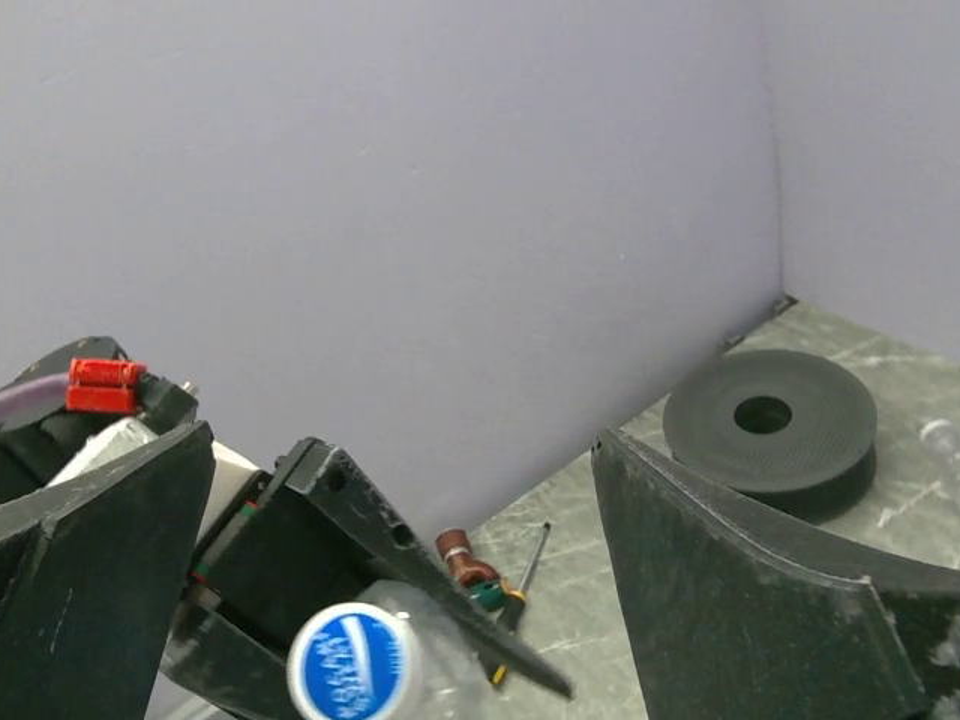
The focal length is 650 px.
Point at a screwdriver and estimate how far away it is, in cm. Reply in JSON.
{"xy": [516, 593], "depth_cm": 69.2}
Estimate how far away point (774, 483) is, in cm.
61.1
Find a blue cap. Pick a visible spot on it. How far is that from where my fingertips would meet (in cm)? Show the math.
Where the fingertips would meet: at (399, 438), depth ≈ 14.9 cm
Blue cap: at (353, 653), depth ≈ 15.6 cm
Forward = object depth - fingertip depth = 15.6 - 14.9 = 0.7 cm
Right of the fingertips ≈ -1.1 cm
Down from the fingertips ≈ 5.2 cm
Straight-line distance = sqrt(forward^2 + right^2 + down^2) = sqrt(0.7^2 + (-1.1)^2 + 5.2^2) = 5.4 cm
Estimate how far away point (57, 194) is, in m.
0.514
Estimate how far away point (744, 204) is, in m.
0.797
